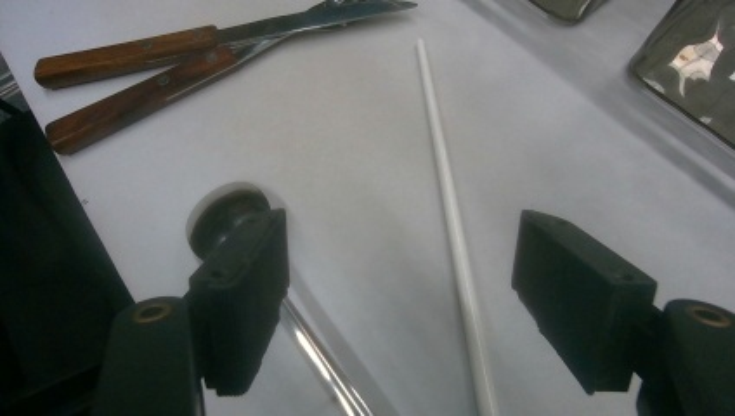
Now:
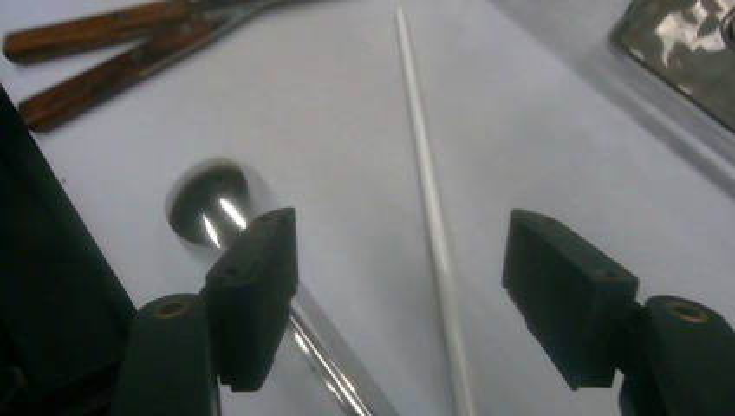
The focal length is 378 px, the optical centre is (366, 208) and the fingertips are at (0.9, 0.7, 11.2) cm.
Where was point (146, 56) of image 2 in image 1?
[173, 82]
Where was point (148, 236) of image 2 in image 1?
[166, 259]
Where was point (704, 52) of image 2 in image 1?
[722, 85]
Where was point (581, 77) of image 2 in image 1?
[600, 107]
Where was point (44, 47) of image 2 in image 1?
[73, 73]
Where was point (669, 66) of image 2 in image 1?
[687, 98]
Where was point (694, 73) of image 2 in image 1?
[713, 106]
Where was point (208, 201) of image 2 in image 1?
[229, 225]
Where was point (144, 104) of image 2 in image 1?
[169, 128]
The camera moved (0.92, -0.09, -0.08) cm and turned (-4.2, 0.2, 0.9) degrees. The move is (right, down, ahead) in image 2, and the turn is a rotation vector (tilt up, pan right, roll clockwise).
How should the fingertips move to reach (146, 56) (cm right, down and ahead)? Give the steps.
In image 1: (173, 82)
Lens distortion: small
Without the rotation = (173, 82) rotated by (4.2, -0.2, -0.9) degrees = (164, 53)
Disparity in x = 164 − 146 = 18 px
Pixels from centre = 164 − 366 = -202 px
Depth = (focal length × move right − pixels from centre × move ahead) ÷ disparity = (378 × 0.92 − (-202) × (-0.08)) ÷ 18 = (347.76 − 16.16) ÷ 18 = 331.6 ÷ 18 = 18.4 cm
Right of the camera = (x − centre x) × depth ÷ focal length = (146 − 366) × 18.4 ÷ 378 = -10.7 cm
Down from the camera = (y − centre y) × depth ÷ focal length = (56 − 208) × 18.4 ÷ 378 = -7.4 cm
Offset = (right, down, depth) − fingertips = (-10.7, -7.4, 18.4) − (0.9, 0.7, 11.2) = (-11.6, -8.1, 7.2) cm
Would closing now pinch that exact spot? no
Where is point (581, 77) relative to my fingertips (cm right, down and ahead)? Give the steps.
In image 1: (600, 107)
Lens distortion: small
Without the rotation = (600, 107) rotated by (4.2, -0.2, -0.9) degrees = (602, 73)
Disparity in x = 602 − 581 = 21 px
Pixels from centre = 602 − 366 = 236 px
Depth = (focal length × move right − pixels from centre × move ahead) ÷ disparity = (378 × 0.92 − 236 × (-0.08)) ÷ 21 = (347.76 − (-18.88)) ÷ 21 = 366.64 ÷ 21 = 17.5 cm
Right of the camera = (x − centre x) × depth ÷ focal length = (581 − 366) × 17.5 ÷ 378 = 10.0 cm
Down from the camera = (y − centre y) × depth ÷ focal length = (77 − 208) × 17.5 ÷ 378 = -6.1 cm
Offset = (right, down, depth) − fingertips = (10.0, -6.1, 17.5) − (0.9, 0.7, 11.2) = (9.1, -6.8, 6.3) cm
Would closing now pinch that exact spot? no
